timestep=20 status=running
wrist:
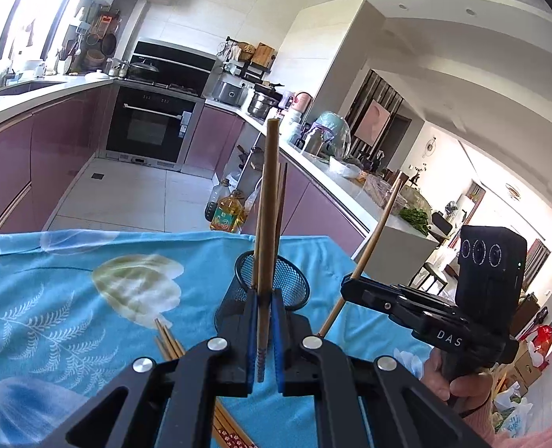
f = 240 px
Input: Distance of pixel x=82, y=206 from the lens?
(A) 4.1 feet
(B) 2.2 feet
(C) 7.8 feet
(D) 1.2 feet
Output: A
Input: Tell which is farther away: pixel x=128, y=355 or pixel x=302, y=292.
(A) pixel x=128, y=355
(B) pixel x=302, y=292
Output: B
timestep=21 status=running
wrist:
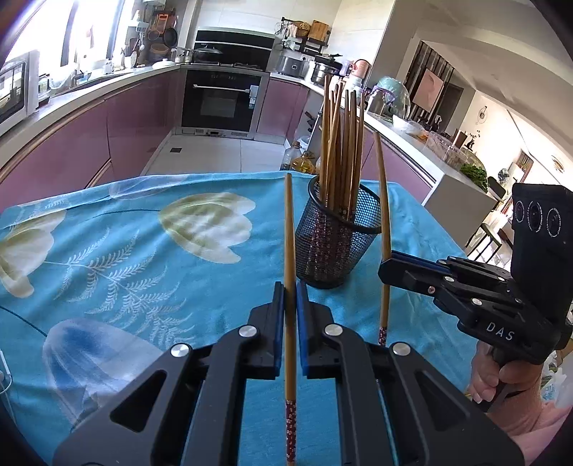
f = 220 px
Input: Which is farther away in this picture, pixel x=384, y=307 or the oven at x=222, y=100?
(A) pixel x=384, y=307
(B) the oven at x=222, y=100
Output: B
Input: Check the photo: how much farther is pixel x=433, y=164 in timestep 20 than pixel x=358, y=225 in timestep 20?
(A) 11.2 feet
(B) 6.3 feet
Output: A
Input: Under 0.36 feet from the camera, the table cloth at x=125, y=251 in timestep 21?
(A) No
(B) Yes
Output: A
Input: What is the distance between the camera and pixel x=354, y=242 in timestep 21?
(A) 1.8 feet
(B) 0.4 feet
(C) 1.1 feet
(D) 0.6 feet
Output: D
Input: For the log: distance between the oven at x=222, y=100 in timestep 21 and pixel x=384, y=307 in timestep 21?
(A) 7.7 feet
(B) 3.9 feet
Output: A
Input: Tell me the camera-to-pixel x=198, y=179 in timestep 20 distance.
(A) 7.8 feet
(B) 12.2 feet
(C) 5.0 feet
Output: A
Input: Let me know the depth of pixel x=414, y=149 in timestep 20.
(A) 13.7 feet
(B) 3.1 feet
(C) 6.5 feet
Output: A
